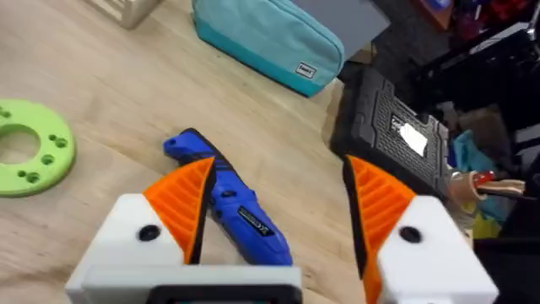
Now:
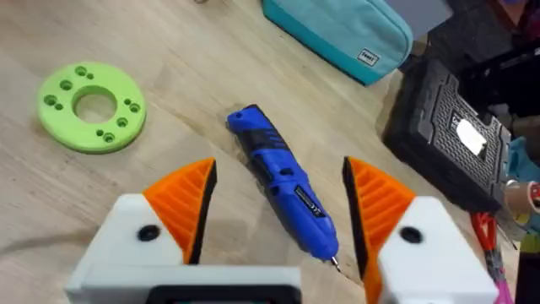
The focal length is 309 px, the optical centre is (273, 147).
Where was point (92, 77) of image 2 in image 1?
[9, 115]
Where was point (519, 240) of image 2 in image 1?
[470, 228]
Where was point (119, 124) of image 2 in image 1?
[45, 162]
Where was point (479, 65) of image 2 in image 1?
[423, 67]
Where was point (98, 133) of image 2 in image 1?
[20, 174]
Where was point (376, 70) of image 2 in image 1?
[316, 82]
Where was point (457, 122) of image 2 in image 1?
[397, 124]
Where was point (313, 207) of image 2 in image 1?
[259, 226]
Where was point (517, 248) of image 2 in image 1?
[470, 236]
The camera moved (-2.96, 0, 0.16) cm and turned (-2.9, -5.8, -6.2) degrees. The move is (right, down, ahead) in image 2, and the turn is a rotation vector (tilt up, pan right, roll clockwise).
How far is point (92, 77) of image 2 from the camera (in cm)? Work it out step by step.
In image 1: (9, 115)
Lens distortion: small
With the camera's turn undone = (9, 115) rotated by (2.9, 5.8, 6.2) degrees = (62, 77)
Shift in x = 62 - 92 = -30 px
Pixels from centre = 62 - 273 = -211 px
Depth = (focal length · move right - pixels from centre · move ahead) / shift = (309 · (-2.96) - (-211) · 0.16) / (-30) = (-914.64 - (-33.76)) / (-30) = -880.88 / (-30) = 29.4 cm
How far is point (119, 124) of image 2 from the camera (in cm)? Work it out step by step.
In image 1: (45, 162)
Lens distortion: small
With the camera's turn undone = (45, 162) rotated by (2.9, 5.8, 6.2) degrees = (90, 124)
Shift in x = 90 - 119 = -29 px
Pixels from centre = 90 - 273 = -183 px
Depth = (focal length · move right - pixels from centre · move ahead) / shift = (309 · (-2.96) - (-183) · 0.16) / (-29) = (-914.64 - (-29.28)) / (-29) = -885.36 / (-29) = 30.5 cm
